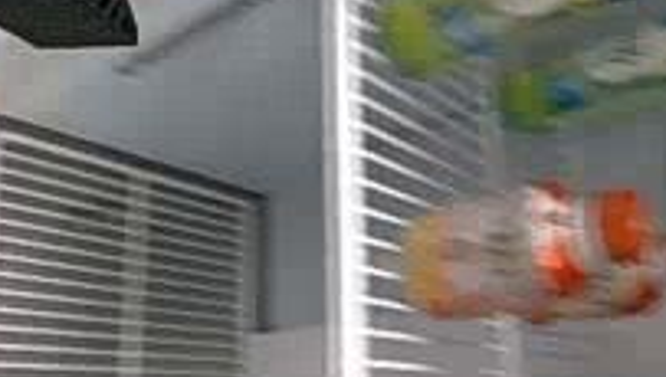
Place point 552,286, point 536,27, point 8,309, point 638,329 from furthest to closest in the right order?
1. point 8,309
2. point 638,329
3. point 536,27
4. point 552,286

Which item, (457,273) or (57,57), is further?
(57,57)

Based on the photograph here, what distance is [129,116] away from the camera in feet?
2.42

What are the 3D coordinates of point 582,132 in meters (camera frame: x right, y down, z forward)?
(0.236, -0.052, 0.659)

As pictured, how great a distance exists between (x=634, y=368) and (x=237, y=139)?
46.9cm

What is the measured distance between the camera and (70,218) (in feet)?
2.52

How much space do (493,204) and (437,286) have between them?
0.179 ft

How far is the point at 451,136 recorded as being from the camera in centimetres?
51.9

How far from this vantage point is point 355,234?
0.38m

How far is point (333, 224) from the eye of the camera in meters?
0.38

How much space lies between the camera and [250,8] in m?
0.56

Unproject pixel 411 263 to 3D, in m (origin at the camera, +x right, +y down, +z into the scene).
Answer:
(0.045, 0.043, 0.396)

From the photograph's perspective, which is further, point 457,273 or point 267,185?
point 267,185

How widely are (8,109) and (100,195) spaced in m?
0.13

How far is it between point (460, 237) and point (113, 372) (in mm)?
513

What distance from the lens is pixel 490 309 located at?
0.38 metres

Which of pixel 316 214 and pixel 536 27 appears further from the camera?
pixel 316 214

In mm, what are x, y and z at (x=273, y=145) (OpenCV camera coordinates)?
(-64, -46, 816)

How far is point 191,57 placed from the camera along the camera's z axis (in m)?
0.63

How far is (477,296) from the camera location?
37.3 cm

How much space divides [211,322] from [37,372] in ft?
0.69

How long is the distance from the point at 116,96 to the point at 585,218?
1.621ft

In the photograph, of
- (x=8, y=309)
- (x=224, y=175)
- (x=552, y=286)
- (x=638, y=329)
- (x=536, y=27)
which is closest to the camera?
(x=552, y=286)
